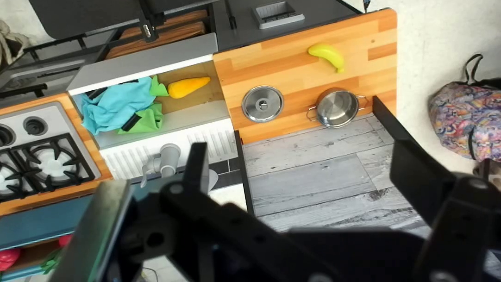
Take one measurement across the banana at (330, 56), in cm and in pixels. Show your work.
True size ~ 8.2 cm
Edge pixels: (313, 45), (343, 64)
Apparent size = sqrt((343 - 313)**2 + (64 - 45)**2) = 36 px
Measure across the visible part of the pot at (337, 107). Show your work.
True size ~ 9.9 cm
Edge pixels: (331, 127), (343, 89)
Apparent size = sqrt((343 - 331)**2 + (127 - 89)**2) = 40 px
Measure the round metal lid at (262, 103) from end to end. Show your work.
True size ~ 9.7 cm
Edge pixels: (242, 103), (283, 103)
Apparent size = 283 - 242 = 41 px
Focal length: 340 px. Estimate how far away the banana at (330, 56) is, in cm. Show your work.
Depth = focal length * true size / apparent size = 340 * 8.2 / 36 = 77.4 cm
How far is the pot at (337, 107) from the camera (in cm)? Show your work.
Depth = focal length * true size / apparent size = 340 * 9.9 / 40 = 84.2 cm
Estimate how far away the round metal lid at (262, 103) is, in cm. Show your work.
Depth = focal length * true size / apparent size = 340 * 9.7 / 41 = 80.4 cm
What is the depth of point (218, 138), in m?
0.857
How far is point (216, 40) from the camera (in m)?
0.847
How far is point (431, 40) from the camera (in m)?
1.316
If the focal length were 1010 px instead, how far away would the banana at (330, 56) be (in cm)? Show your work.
Depth = focal length * true size / apparent size = 1010 * 8.2 / 36 = 230.1 cm
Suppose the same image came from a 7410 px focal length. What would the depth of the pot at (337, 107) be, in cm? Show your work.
Depth = focal length * true size / apparent size = 7410 * 9.9 / 40 = 1834.0 cm
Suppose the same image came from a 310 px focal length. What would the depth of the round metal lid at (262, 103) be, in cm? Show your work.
Depth = focal length * true size / apparent size = 310 * 9.7 / 41 = 73.3 cm
